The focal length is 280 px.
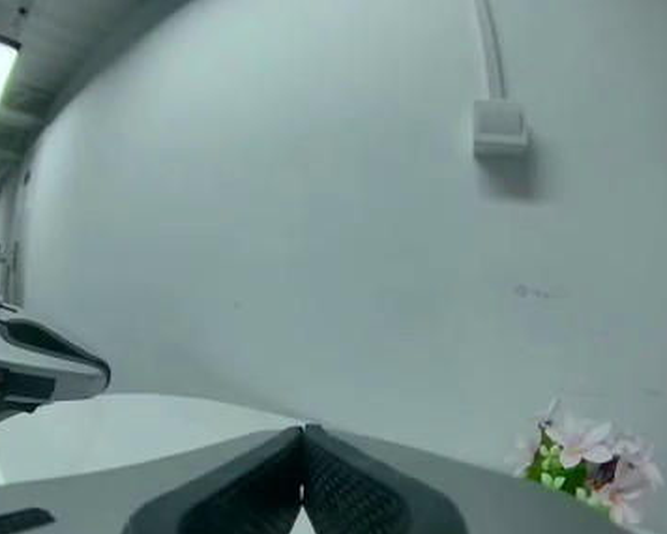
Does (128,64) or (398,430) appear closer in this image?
(398,430)

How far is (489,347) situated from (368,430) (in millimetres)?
267

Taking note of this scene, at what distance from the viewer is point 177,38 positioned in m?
0.85

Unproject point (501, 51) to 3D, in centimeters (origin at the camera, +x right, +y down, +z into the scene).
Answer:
(32.1, -40.8, 43.3)

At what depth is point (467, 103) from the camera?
0.46 m

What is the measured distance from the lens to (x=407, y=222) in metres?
0.49

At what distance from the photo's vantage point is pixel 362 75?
1.776 feet

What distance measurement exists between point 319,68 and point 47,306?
2.05m

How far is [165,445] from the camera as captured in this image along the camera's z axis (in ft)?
1.21

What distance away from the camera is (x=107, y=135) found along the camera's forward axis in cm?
101.1

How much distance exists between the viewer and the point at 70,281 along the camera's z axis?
3.626 ft

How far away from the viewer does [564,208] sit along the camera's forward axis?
0.39m

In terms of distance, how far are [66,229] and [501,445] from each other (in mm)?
1965

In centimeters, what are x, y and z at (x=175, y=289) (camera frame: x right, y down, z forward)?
(-44.7, 6.0, 72.7)

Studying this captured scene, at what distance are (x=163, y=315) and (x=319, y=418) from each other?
0.55 metres

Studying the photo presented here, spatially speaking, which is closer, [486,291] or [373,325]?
[486,291]

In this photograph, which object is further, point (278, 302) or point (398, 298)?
point (278, 302)

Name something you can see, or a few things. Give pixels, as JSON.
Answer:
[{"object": "flowers", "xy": [592, 467]}]
